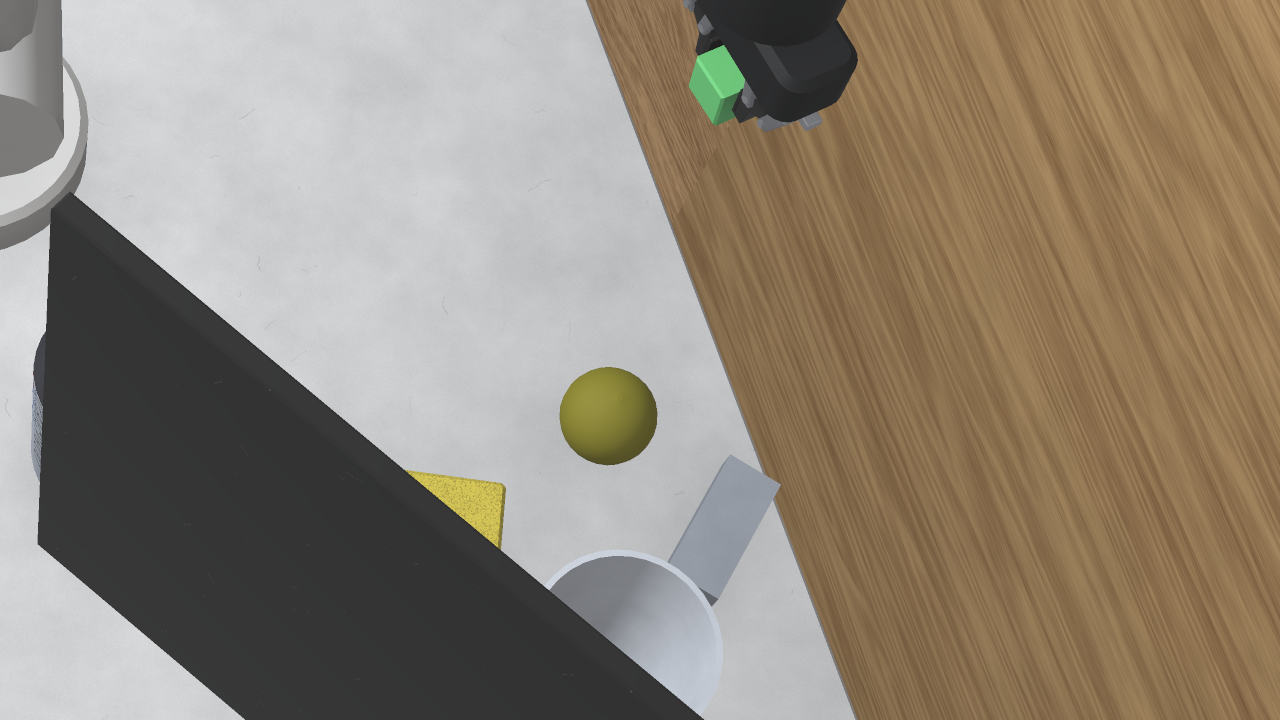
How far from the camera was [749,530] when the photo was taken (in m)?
1.224

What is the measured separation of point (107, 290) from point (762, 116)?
1.735 ft

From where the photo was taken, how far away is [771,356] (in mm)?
2128

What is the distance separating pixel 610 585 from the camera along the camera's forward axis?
3.714ft

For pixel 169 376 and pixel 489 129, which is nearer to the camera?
pixel 169 376

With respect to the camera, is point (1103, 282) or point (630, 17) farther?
point (630, 17)

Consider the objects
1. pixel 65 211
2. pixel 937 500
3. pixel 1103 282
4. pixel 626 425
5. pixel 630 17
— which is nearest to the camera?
pixel 65 211

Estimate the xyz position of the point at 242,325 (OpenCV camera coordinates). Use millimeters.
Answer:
(-198, -17, 1219)

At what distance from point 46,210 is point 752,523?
1.247ft

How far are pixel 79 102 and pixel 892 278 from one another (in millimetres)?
817

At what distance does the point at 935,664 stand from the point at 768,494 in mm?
767

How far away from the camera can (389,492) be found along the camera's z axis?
0.705 m

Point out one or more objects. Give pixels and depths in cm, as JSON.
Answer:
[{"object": "cube", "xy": [716, 84], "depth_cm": 122.0}, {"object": "block", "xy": [723, 526], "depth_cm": 122.2}]

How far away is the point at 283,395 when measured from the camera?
707 millimetres

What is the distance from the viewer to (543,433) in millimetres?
1236

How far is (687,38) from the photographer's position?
2391 millimetres

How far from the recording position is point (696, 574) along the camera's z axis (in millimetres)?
1209

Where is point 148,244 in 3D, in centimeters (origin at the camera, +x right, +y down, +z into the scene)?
(-24.6, -5.8, 122.4)
